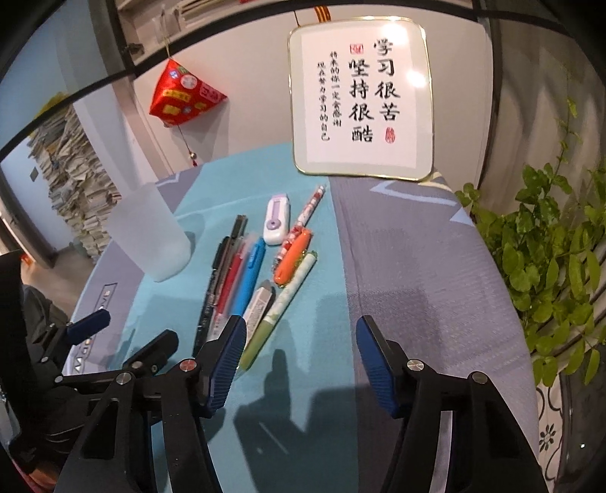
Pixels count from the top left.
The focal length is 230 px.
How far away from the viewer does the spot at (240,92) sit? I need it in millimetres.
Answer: about 492 mm
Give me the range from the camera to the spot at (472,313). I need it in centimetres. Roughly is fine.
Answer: about 15 cm
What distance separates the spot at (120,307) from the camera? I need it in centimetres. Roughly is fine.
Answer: about 23 cm
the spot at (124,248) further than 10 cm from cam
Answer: yes
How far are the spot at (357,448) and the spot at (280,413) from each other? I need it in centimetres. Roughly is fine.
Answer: about 6 cm
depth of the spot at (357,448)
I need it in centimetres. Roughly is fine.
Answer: about 11 cm
